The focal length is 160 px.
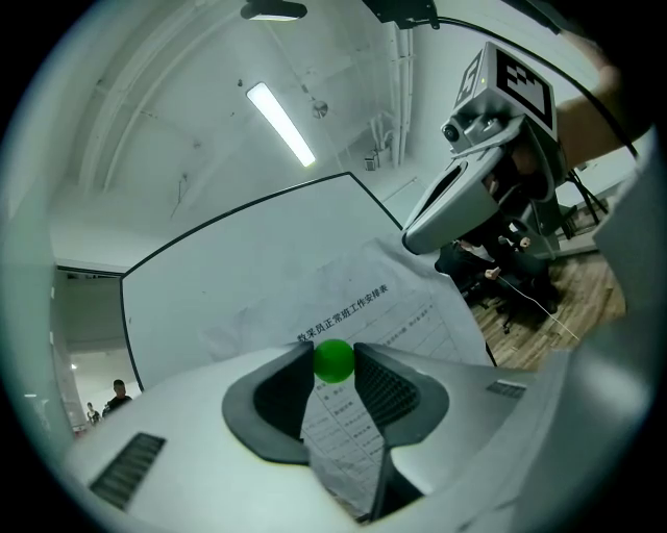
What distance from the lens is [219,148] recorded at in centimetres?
151.1

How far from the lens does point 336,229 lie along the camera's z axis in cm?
56.5

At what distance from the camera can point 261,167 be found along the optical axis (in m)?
2.127

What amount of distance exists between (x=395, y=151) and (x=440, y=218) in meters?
3.310

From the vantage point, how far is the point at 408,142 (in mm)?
2486

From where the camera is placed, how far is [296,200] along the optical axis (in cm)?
59.2

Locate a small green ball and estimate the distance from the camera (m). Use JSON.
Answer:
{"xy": [335, 357], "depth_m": 0.104}

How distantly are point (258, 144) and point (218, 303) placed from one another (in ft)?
7.942

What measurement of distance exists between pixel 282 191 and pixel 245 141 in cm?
200.0

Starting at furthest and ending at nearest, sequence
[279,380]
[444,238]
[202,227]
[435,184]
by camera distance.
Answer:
[202,227] > [435,184] > [444,238] > [279,380]

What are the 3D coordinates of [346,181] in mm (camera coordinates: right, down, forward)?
(61, -393, 682)

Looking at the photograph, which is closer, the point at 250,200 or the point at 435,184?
the point at 435,184

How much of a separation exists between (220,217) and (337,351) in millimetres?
646

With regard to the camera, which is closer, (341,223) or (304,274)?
(304,274)

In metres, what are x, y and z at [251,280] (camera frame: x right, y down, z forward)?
(-0.249, 0.046, 0.448)

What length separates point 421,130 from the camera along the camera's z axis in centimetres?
202.1

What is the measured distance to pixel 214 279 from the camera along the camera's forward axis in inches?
16.79

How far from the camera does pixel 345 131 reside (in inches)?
87.72
